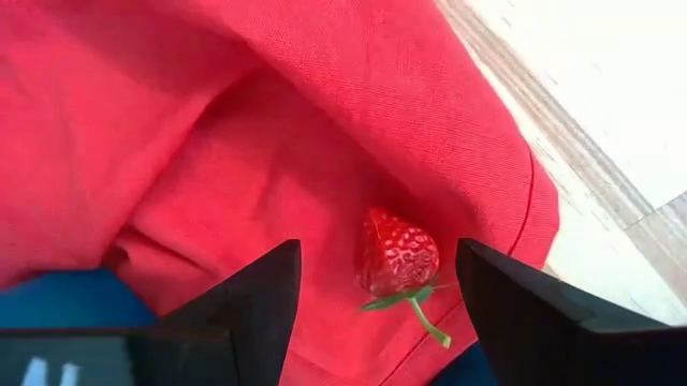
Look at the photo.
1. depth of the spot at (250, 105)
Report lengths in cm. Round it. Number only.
13
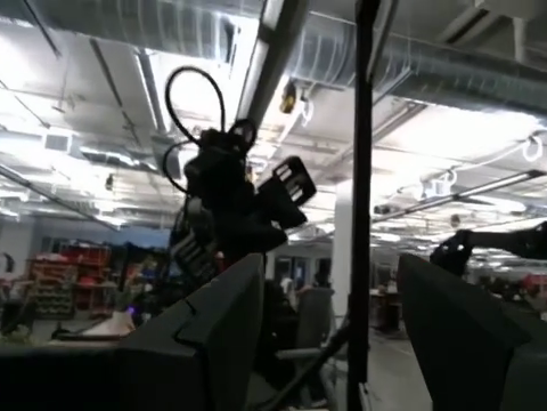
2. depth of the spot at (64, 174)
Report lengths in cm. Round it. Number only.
617
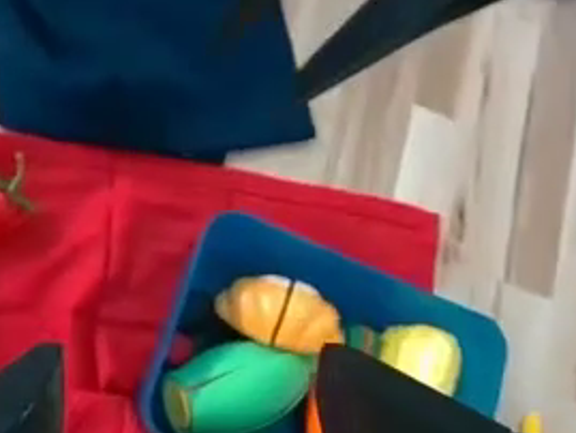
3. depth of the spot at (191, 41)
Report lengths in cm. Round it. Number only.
46
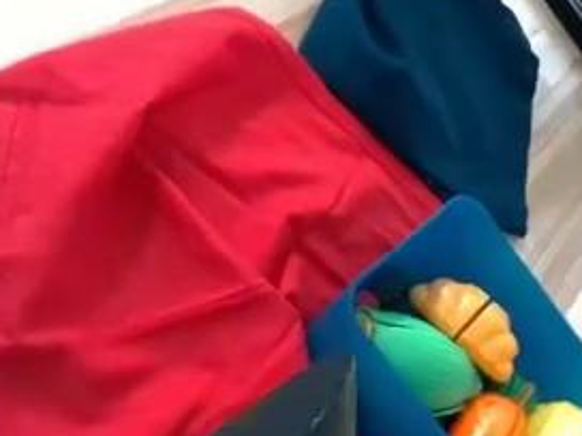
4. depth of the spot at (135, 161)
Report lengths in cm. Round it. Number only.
35
